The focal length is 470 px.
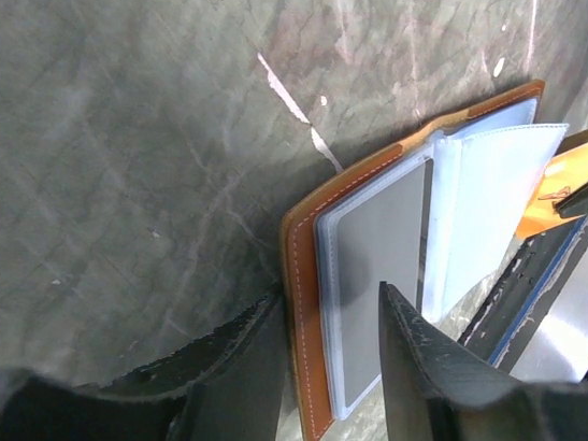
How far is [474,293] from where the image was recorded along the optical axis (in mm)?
259

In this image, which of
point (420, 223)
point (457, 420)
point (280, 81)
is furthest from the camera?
point (420, 223)

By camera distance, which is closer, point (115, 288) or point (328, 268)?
point (115, 288)

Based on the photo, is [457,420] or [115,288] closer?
[457,420]

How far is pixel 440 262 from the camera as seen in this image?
19.5cm

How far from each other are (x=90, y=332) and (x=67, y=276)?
0.017m

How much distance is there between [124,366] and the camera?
0.126 m

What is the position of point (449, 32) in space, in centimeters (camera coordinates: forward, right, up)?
(15.8, 5.5, 6.6)

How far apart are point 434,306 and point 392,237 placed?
6.2 centimetres

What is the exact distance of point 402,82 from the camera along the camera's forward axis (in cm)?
15.3

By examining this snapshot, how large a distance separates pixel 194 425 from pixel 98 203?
0.199ft

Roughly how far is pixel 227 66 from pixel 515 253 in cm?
23.5

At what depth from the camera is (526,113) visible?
0.631ft

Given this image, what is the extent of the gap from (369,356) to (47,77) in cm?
14.5

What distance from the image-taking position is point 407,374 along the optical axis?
78 mm

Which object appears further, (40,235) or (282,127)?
(282,127)

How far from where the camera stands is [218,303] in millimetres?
138

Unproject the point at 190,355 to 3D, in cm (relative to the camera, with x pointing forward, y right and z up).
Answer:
(8.9, -1.9, -2.5)

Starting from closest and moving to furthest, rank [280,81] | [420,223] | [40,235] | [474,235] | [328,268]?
[40,235], [280,81], [328,268], [420,223], [474,235]

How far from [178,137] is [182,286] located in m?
0.040

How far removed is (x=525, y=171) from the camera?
0.198 m

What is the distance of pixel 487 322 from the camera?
28.9cm

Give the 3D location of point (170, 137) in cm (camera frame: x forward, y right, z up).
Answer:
(11.1, -2.8, 1.9)
